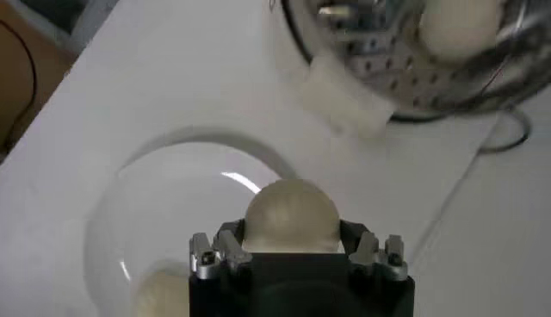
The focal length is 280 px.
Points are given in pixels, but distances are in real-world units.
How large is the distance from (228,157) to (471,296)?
502mm

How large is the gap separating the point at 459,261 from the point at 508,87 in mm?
355

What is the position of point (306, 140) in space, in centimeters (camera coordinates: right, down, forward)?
(4.4, -3.0, 44.3)

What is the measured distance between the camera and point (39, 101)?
0.935 m

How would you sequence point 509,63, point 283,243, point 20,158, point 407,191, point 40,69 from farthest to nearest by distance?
point 40,69, point 407,191, point 20,158, point 509,63, point 283,243

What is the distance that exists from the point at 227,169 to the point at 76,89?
0.236 meters

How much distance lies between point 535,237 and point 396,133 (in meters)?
0.343

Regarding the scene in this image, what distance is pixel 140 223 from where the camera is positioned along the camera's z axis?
41.0cm

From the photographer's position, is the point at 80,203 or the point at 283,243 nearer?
the point at 283,243

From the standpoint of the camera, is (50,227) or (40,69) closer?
(50,227)

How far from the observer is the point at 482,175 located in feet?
1.603

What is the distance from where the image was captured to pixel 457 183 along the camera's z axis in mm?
490

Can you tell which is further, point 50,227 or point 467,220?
point 467,220

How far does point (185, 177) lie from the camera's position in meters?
0.413

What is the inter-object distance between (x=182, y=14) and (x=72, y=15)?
68.0 cm

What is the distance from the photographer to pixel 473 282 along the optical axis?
506 millimetres

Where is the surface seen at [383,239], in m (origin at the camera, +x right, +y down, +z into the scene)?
(0.177, 0.136, 0.476)

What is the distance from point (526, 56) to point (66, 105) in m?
0.547

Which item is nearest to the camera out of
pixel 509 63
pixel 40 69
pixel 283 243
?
pixel 283 243

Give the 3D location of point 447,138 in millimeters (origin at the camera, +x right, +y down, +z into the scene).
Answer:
(289, -37, 481)

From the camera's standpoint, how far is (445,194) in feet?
1.604

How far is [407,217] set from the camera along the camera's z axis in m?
0.481

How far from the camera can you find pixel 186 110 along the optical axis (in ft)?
1.353
